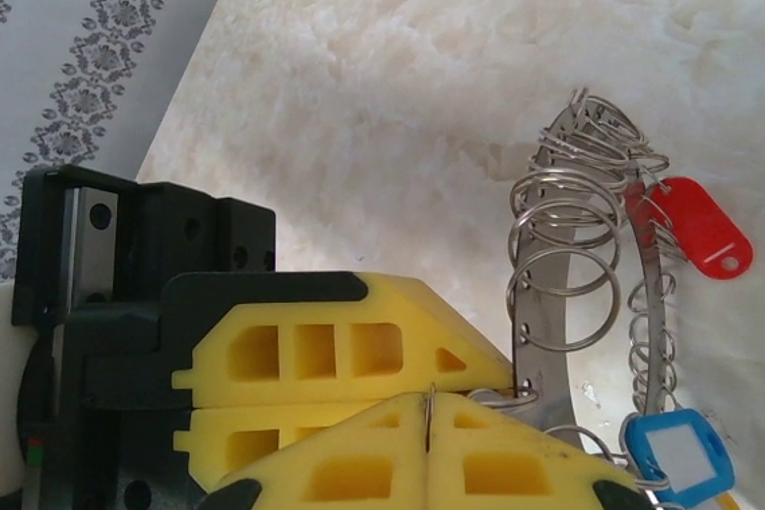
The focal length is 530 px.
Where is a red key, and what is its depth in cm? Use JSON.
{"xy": [695, 230], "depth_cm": 20.9}
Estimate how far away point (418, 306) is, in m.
0.11
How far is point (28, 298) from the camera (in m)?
0.11
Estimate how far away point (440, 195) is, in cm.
33.2
